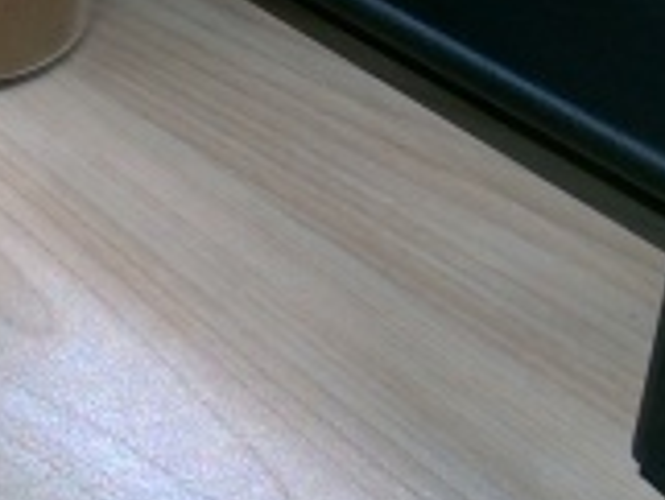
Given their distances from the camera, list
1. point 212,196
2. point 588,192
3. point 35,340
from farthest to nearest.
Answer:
point 588,192 > point 212,196 > point 35,340

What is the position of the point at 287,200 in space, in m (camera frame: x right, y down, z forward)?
(-0.007, -0.007, 0.129)

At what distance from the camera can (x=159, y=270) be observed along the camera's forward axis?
11.3cm

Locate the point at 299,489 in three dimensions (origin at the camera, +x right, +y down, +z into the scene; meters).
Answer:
(-0.004, 0.026, 0.102)

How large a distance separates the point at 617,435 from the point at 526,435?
0.041 feet

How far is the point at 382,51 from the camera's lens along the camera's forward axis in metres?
0.16

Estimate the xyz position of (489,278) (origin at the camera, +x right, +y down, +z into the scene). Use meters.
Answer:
(0.021, 0.004, 0.133)

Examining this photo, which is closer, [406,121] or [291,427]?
[291,427]

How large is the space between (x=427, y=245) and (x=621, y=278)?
1.18 inches

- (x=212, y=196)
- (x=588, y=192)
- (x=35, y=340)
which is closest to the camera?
(x=35, y=340)

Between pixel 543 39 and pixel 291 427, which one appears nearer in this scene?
pixel 291 427

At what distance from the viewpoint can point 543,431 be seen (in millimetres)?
119

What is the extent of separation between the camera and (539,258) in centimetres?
13.9

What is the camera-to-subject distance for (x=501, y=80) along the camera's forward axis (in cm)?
14.7

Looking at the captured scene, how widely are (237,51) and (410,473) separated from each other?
0.241 feet

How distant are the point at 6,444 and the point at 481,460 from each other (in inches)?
2.20

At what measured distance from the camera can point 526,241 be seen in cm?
14.0

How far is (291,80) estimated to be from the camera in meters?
0.15

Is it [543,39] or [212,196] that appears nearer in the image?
[212,196]

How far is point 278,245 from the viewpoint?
12.3 centimetres

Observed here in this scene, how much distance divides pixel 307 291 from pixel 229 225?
14mm

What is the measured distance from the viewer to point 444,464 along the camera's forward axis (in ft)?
0.36
